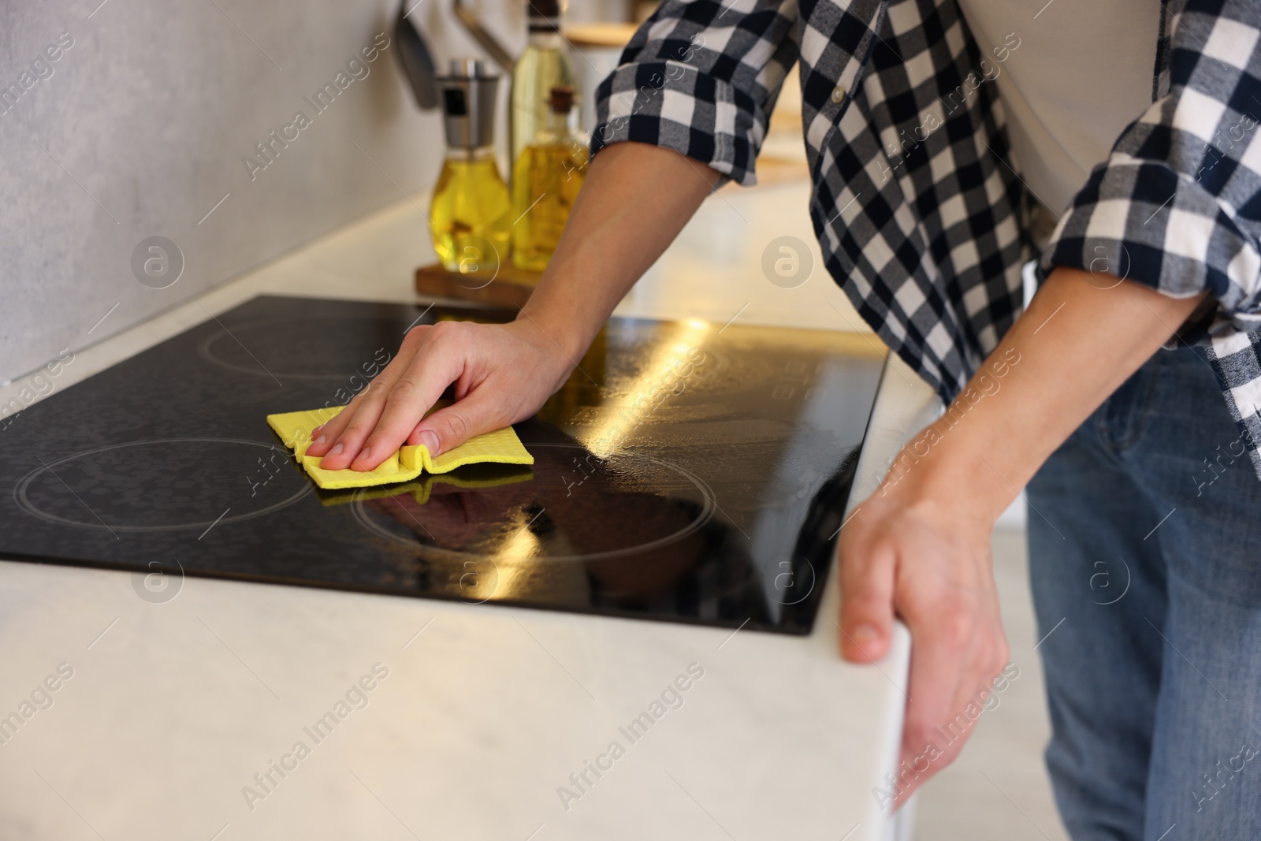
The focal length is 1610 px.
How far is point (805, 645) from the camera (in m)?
0.792
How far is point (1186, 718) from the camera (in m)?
1.127
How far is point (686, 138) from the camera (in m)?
1.086
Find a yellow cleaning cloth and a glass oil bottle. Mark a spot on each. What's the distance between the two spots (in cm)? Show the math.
Yellow cleaning cloth: pixel (399, 459), depth: about 94.2 cm
Glass oil bottle: pixel (470, 176), depth: about 138.5 cm
Difference in the image plane: about 23.2 cm
Depth difference = 138.5 - 94.2 = 44.3 cm
Total distance = sqrt(difference in the image plane^2 + depth difference^2) = sqrt(23.2^2 + 44.3^2) = 50.0 cm
